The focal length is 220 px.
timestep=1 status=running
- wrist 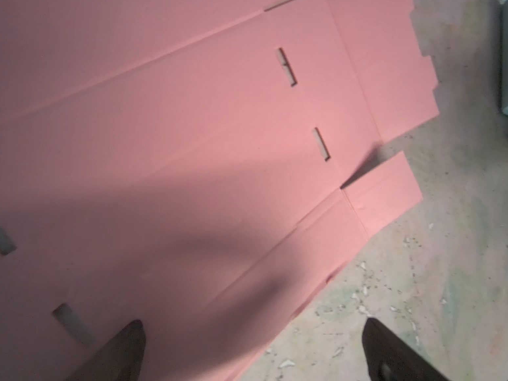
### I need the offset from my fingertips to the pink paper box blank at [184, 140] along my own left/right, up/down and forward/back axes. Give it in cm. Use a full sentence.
Getting the fingertips onto the pink paper box blank at [184, 140] requires moving 3.1cm left, 6.5cm up and 4.5cm forward.

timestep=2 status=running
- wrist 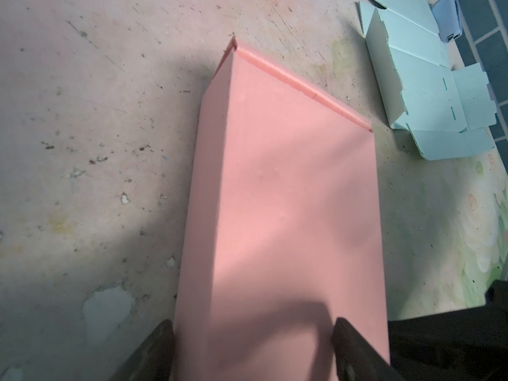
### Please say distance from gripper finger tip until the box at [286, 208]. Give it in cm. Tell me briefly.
Straight-line range from the fingertips to the box at [286, 208]: 5.0cm.

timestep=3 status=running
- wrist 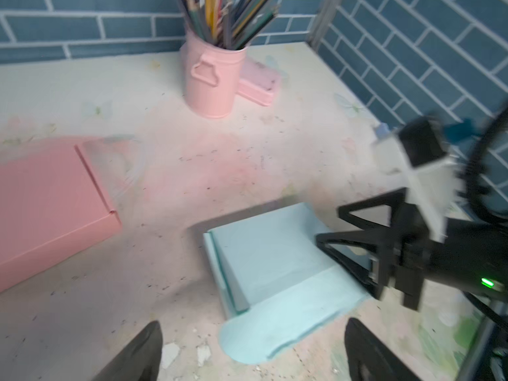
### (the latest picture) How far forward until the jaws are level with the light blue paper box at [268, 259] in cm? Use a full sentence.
Measured along the approach axis, the fingertips are short of the light blue paper box at [268, 259] by 12.6cm.

